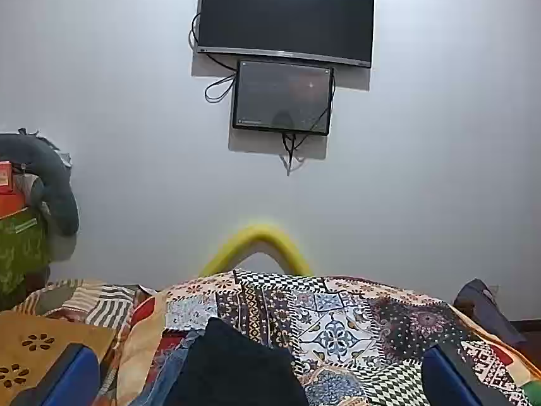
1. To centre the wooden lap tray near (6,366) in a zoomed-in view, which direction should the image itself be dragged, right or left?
right
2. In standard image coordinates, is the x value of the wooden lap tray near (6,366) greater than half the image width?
no
